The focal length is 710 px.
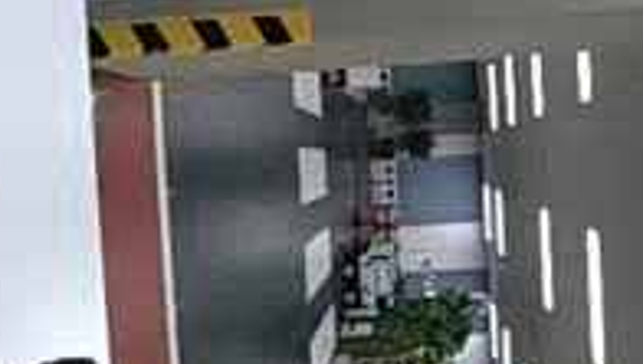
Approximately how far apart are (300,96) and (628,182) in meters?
3.235

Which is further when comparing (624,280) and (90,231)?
(624,280)

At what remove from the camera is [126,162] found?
2852 mm

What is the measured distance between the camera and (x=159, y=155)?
3198 millimetres

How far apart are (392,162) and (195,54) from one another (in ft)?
27.608

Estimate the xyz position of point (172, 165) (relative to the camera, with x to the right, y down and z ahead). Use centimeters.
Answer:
(-68.1, -7.7, 336.5)

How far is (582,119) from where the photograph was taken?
645.4 cm

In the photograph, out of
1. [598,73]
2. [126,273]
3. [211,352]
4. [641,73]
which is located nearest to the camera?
[126,273]

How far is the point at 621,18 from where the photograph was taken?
6.845ft

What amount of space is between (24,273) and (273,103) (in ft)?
17.341

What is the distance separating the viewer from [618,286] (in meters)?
5.557

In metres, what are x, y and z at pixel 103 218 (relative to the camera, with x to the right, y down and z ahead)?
(-0.770, 0.128, 2.608)

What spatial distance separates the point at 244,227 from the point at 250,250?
0.231 m

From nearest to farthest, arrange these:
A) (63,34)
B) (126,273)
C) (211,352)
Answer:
(63,34) < (126,273) < (211,352)

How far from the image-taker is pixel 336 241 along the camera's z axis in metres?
9.305

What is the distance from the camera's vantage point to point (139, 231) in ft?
9.653

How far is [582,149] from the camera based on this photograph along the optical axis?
21.396 feet

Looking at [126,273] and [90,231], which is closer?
[90,231]

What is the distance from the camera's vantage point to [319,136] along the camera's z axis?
8.242 meters

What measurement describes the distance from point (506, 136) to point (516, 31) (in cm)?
767.3

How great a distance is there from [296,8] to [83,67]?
1.538m

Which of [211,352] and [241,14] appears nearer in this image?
[241,14]

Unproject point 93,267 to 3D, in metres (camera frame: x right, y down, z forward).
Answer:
(-0.198, 0.075, 0.642)
